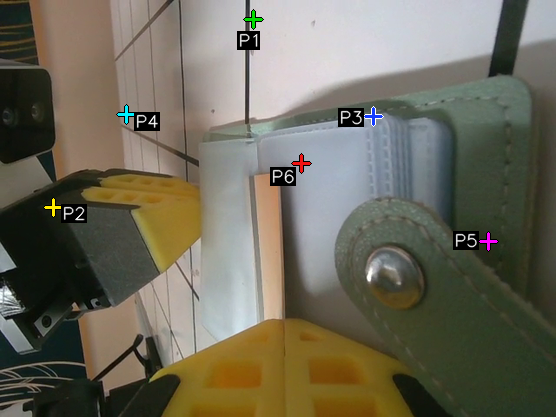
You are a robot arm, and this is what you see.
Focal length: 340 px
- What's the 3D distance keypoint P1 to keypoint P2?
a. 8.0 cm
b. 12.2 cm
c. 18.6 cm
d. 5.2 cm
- b.
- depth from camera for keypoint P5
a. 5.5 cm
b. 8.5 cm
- a.
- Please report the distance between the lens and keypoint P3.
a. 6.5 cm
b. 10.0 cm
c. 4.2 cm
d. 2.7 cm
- a.
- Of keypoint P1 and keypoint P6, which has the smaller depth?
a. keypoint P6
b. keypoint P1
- a.
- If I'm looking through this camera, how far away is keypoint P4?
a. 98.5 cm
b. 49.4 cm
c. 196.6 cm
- b.
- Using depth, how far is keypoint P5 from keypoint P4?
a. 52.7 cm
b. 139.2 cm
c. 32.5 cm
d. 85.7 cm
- a.
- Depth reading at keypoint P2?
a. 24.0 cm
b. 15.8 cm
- b.
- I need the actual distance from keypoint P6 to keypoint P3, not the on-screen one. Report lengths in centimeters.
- 2.6 cm
